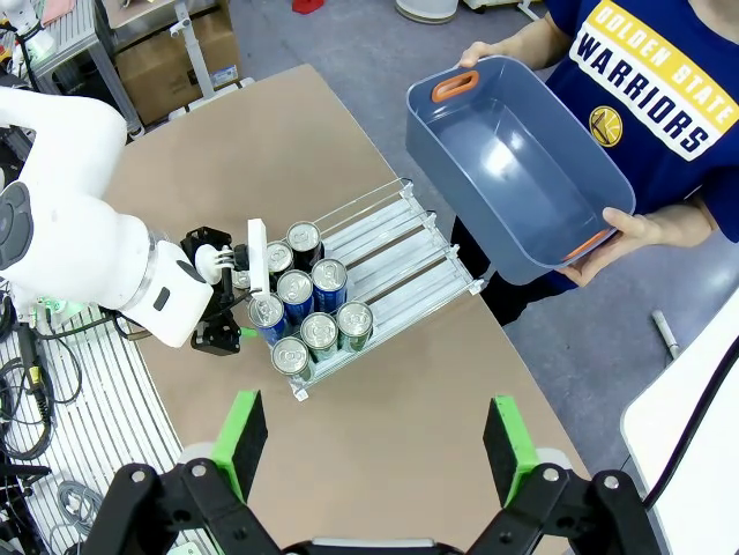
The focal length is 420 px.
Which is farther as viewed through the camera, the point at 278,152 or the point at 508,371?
the point at 278,152

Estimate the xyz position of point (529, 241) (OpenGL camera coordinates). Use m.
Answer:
(0.216, 0.064, -0.528)

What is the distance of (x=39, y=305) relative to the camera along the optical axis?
753 millimetres

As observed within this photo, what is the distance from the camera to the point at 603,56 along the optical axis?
472 millimetres

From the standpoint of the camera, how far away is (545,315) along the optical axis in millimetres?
1706

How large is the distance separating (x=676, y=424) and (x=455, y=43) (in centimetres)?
228.8

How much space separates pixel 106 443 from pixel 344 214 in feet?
2.325

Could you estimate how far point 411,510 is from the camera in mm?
623

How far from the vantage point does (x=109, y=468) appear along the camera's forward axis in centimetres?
71.9

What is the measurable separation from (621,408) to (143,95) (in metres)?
2.696

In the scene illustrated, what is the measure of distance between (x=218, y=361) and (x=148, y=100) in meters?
1.684

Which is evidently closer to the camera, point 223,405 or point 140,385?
point 223,405

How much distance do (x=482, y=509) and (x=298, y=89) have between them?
949mm

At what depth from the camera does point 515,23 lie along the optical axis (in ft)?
7.471

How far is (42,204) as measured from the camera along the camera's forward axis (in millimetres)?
233

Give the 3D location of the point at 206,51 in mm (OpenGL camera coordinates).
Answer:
(-779, 1140, -1668)

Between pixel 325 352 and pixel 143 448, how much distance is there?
1.653 feet

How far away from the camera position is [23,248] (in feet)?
0.729

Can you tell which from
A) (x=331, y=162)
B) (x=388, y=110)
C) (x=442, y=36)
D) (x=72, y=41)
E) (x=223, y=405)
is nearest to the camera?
(x=223, y=405)

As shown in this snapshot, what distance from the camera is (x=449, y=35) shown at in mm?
2169

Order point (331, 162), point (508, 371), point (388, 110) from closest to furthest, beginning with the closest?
point (508, 371)
point (331, 162)
point (388, 110)

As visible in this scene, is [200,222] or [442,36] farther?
[442,36]

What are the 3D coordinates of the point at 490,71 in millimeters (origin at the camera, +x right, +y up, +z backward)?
(177, 317, -532)
